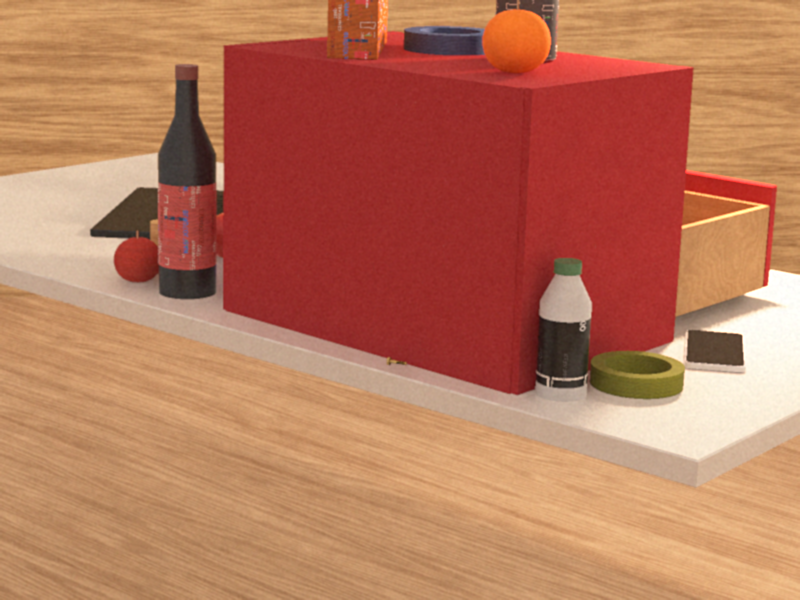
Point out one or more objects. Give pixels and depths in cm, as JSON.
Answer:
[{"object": "bottle", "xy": [187, 198], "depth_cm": 213.8}]

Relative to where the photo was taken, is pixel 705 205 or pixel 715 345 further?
pixel 705 205

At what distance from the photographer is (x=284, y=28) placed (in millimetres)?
4532

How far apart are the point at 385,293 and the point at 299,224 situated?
0.15 metres

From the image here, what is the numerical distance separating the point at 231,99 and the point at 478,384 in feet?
1.61

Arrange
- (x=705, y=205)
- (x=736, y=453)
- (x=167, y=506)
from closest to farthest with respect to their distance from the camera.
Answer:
(x=736, y=453) → (x=705, y=205) → (x=167, y=506)

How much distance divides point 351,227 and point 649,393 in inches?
15.73

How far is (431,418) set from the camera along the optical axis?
3702 millimetres

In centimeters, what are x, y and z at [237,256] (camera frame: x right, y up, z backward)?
(-20.4, 5.5, -209.0)

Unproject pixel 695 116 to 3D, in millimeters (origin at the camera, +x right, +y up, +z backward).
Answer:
(853, 530, -4796)

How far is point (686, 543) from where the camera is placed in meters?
3.06

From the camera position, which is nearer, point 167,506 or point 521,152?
point 521,152

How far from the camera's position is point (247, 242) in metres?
2.07

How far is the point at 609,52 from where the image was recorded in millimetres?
4703

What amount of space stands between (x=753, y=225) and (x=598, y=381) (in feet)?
1.53

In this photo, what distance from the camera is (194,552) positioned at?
2958mm

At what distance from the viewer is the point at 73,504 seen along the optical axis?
3.16 meters

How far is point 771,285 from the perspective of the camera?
233.5 cm
